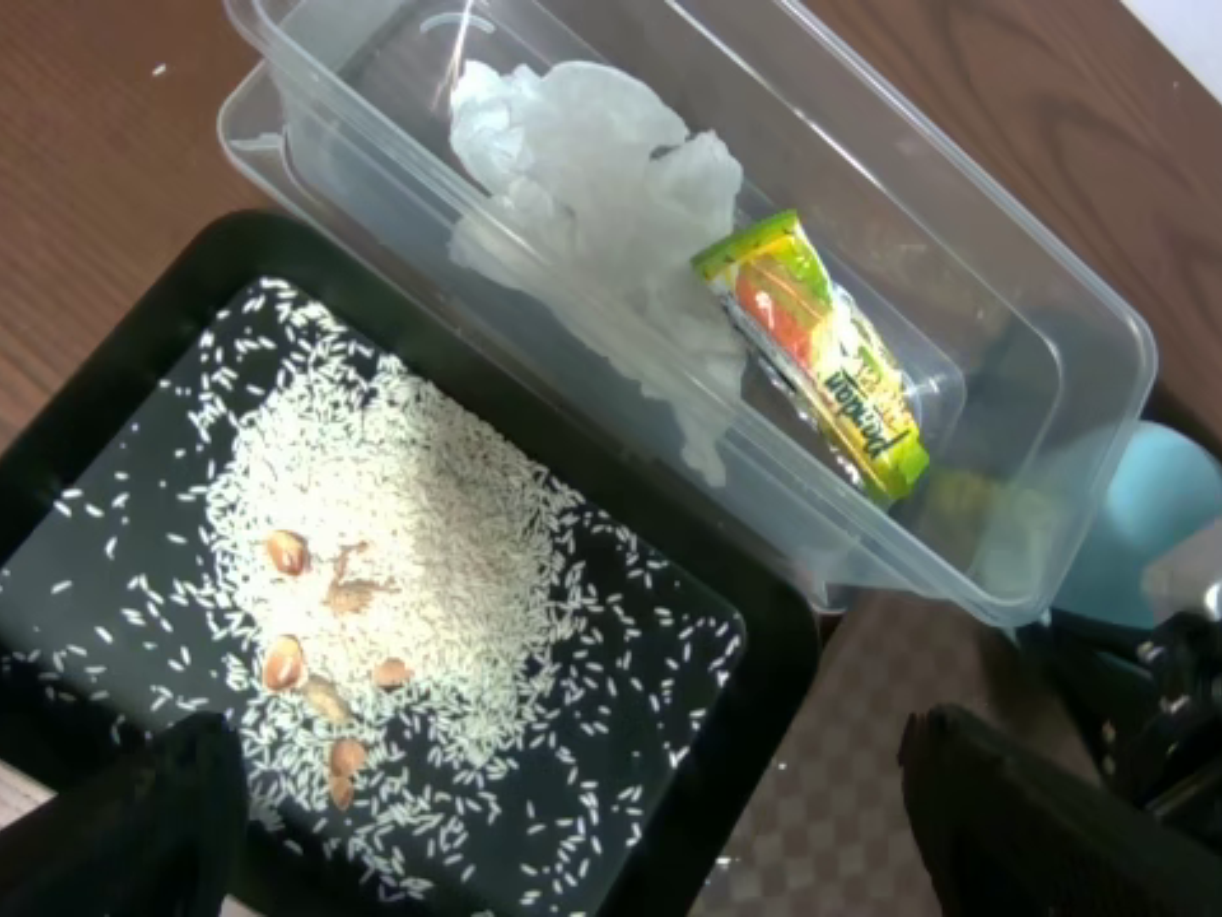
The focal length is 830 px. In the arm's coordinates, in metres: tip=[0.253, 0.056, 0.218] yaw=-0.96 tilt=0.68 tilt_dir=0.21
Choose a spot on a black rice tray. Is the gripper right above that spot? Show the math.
Black rice tray: pixel (266, 546)
Going straight down, the gripper lands at: (383, 641)
Offset right in the image: about -0.043 m
Offset up in the image: about 0.034 m
Image right, in the arm's axes = (cos(yaw), sin(yaw)) = (cos(-0.96), sin(-0.96)) = (0.574, -0.819)
Image up, in the arm's axes = (-sin(yaw), cos(yaw)) = (0.819, 0.574)
Move = offset right * image right + offset up * image up = -0.043 * (0.574, -0.819) + 0.034 * (0.819, 0.574) = (0.003, 0.055) m
Goal = tip + move = (0.253, 0.056) + (0.003, 0.055) = (0.256, 0.111) m
Distance to move = sqrt(0.003^2 + 0.055^2) = 0.055 m
Lined up (within 0.02 m)? 0.055 >= 0.02, so no
